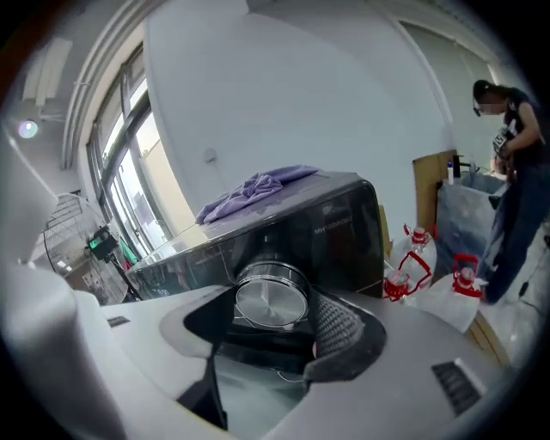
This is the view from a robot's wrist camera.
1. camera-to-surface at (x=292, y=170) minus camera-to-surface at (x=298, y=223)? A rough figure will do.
23 centimeters.
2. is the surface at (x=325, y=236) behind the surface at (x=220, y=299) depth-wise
Yes.
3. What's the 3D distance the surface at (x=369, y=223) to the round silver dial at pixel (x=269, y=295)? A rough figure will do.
9 centimeters.
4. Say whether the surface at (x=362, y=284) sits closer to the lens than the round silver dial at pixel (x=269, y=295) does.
No.
